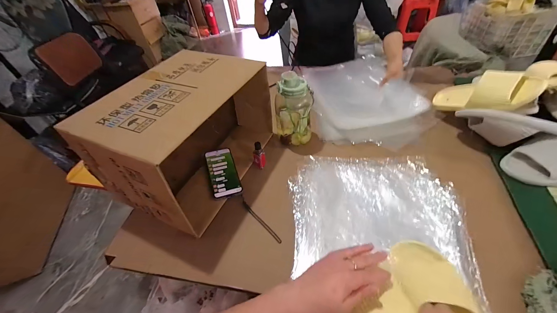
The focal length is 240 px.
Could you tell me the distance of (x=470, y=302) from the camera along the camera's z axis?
362mm

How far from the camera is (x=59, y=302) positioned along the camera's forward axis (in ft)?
3.763

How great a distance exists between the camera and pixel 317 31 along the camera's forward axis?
110.1 centimetres

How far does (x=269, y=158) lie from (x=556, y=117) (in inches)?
30.08

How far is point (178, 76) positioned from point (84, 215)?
4.924 feet

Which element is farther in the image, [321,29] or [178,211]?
[321,29]

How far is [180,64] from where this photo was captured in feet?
2.064

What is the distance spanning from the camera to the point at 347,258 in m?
0.362

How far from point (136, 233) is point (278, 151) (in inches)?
16.95

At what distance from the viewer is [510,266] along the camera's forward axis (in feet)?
1.483

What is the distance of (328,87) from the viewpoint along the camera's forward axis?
94.7 centimetres

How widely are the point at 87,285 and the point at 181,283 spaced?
0.555 meters

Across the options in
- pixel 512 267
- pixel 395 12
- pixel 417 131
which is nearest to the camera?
pixel 512 267

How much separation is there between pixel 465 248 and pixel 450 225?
4.8cm

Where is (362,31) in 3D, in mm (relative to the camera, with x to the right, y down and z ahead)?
(855, -1264, 2384)

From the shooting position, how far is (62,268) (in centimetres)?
126.5

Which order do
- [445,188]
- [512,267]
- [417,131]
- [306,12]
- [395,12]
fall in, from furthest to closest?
1. [395,12]
2. [306,12]
3. [417,131]
4. [445,188]
5. [512,267]

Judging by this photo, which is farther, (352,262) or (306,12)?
(306,12)

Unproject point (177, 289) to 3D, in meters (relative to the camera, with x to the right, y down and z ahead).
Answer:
(-0.444, 0.584, 1.032)

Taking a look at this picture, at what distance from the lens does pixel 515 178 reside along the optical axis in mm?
589

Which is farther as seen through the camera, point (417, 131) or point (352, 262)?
point (417, 131)

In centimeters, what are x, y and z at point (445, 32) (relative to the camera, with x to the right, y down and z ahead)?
(73.2, -54.3, 102.9)

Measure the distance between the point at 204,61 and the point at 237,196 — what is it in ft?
1.218
